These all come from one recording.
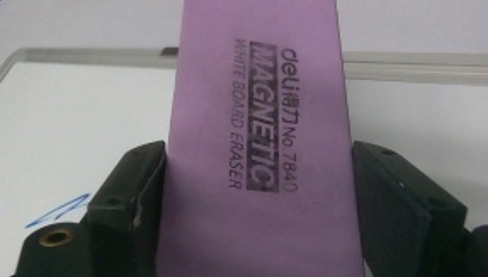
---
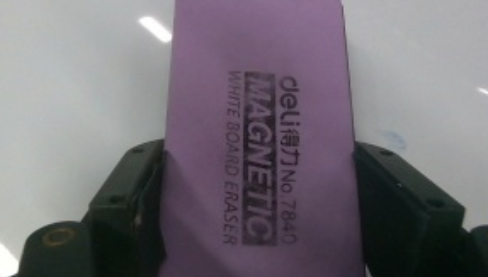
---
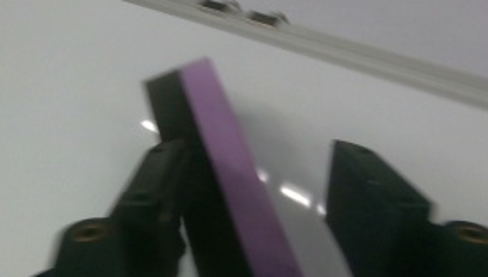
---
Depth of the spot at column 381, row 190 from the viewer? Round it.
The spot at column 381, row 190 sits about 0.08 m away.

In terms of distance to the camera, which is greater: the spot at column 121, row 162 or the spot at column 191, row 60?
The spot at column 191, row 60 is deeper.

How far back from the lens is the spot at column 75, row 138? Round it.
0.19 m from the camera.

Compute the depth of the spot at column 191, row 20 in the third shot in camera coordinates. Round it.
Maybe 0.23 m.

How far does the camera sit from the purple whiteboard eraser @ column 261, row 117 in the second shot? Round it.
It's about 0.09 m away.

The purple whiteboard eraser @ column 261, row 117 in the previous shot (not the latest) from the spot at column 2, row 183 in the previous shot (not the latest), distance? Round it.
Around 0.09 m.

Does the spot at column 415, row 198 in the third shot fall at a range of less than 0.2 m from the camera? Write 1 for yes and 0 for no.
1

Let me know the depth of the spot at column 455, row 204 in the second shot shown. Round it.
Depth: 0.07 m.

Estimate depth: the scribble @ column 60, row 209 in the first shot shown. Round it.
Its depth is about 0.23 m.

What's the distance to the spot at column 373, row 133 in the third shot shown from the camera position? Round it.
That's 0.18 m.

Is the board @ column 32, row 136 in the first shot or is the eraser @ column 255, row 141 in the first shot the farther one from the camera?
The board, by depth.

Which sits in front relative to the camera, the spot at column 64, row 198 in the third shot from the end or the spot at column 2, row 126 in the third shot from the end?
The spot at column 64, row 198 in the third shot from the end sits closer.

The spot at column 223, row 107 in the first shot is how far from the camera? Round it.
Roughly 0.10 m from the viewpoint.

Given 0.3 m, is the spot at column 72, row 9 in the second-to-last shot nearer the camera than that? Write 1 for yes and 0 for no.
1

